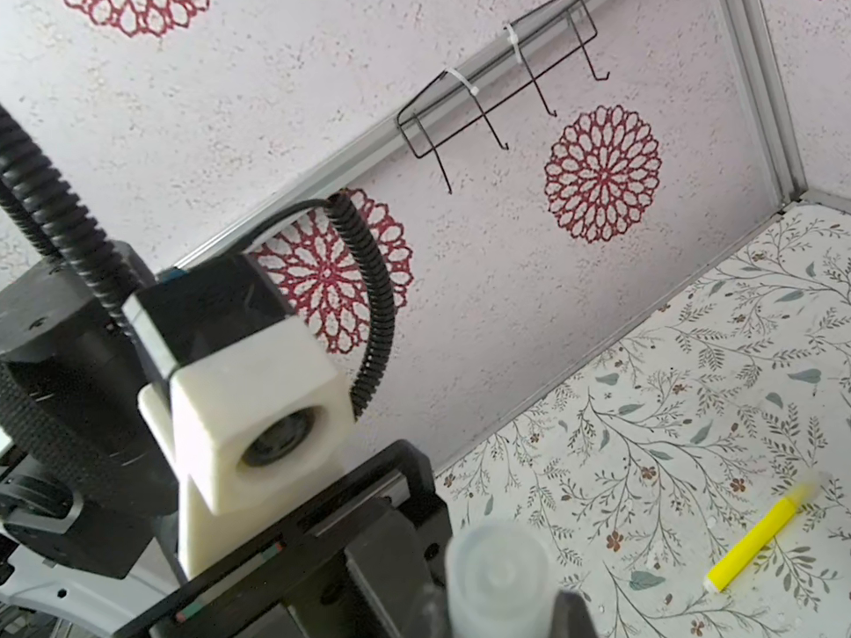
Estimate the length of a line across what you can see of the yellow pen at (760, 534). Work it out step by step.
Physical span ≈ 12.6 cm
Edge pixels: (707, 590), (809, 484)
Span in the image = √((809 − 707)² + (590 − 484)²) = 147 px
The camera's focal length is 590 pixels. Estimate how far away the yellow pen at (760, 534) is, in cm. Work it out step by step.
Distance from the camera = focal length × physical span ÷ span in the image = 590 × 12.6 ÷ 147 = 50.6 cm
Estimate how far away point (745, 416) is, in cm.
59.7
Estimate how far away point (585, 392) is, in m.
0.742
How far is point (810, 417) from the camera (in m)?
0.561
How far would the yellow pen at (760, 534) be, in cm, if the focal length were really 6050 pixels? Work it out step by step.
Distance from the camera = focal length × physical span ÷ span in the image = 6050 × 12.6 ÷ 147 = 518.6 cm
